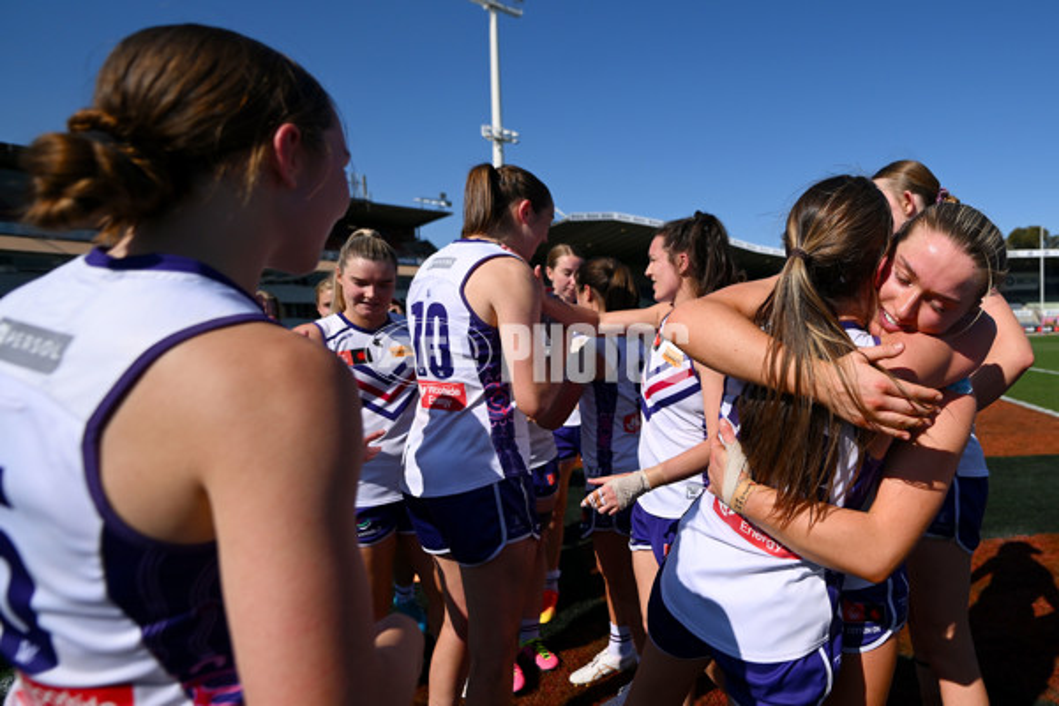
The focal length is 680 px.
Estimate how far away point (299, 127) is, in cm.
72.0
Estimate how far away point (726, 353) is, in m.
1.075
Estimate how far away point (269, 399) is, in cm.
57.4
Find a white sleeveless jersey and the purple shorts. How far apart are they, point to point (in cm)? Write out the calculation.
White sleeveless jersey: at (752, 572), depth: about 109.6 cm
Purple shorts: at (475, 519), depth: about 151.7 cm
Gap across the image: about 48.3 cm
Depth gap = 151.7 - 109.6 = 42.1 cm
Total distance = sqrt(gap across the image^2 + depth gap^2) = sqrt(48.3^2 + 42.1^2) = 64.1 cm
